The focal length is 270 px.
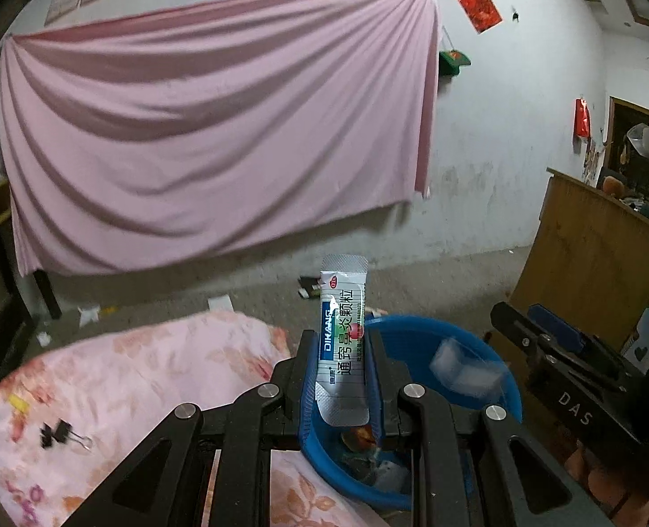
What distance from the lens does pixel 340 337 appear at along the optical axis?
0.117 m

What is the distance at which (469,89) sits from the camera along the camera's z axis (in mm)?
1022

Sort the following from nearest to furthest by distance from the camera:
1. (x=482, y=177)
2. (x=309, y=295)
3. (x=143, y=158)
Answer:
(x=143, y=158) → (x=309, y=295) → (x=482, y=177)

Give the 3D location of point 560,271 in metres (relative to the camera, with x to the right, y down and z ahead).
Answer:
(0.597, 0.017, 0.504)

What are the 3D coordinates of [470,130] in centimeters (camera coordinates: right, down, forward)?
(74.4, -69.4, 114.3)

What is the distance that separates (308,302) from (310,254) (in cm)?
21.9

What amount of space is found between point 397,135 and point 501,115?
2.617 feet

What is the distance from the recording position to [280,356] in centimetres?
33.3

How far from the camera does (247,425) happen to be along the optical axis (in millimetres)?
61

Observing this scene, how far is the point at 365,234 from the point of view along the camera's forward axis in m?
1.256

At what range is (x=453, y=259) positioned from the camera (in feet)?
5.033

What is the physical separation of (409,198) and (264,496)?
1.167 meters

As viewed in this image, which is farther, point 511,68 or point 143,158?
point 511,68

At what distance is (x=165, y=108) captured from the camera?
675mm

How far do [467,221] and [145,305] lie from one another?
5.669 ft

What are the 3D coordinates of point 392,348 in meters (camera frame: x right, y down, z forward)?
(0.099, 0.123, 0.376)

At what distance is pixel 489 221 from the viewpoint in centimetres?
150.8

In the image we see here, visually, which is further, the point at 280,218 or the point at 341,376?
the point at 280,218

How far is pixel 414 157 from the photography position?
1.025 meters

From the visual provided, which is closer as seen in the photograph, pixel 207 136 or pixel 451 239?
pixel 207 136

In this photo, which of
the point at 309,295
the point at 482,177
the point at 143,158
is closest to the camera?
the point at 143,158

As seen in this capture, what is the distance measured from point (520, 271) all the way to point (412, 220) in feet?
2.985

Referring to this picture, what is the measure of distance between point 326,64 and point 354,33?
0.591 feet
